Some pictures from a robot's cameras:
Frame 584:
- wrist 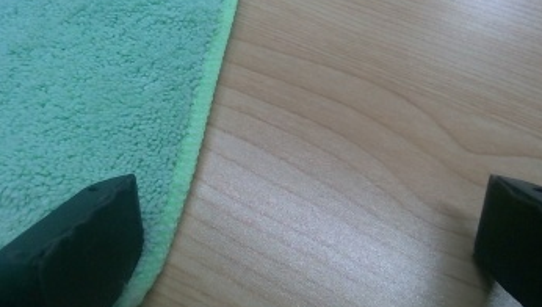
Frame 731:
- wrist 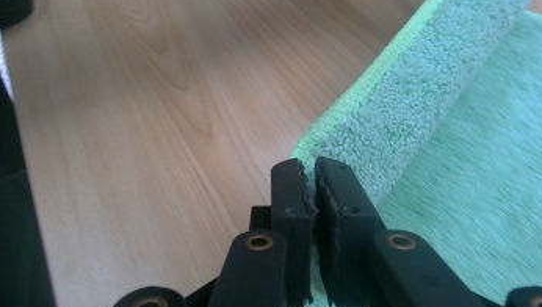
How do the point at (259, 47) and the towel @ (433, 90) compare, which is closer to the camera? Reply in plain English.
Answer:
That would be the towel @ (433, 90).
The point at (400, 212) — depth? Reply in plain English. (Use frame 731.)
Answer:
About 165 mm from the camera.
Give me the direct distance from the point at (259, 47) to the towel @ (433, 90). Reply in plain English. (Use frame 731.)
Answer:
roughly 119 mm
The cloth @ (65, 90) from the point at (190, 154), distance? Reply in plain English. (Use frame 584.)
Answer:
Best guess: 43 mm.
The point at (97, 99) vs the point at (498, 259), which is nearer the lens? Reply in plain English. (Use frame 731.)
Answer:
Going with the point at (498, 259).
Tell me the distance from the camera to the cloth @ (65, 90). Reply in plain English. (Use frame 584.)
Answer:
Close to 107 mm.
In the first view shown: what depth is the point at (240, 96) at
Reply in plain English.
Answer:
Depth: 120 mm.
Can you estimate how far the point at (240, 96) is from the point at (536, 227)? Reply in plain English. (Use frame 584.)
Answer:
About 91 mm.
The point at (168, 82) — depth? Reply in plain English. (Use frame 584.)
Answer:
Approximately 108 mm.
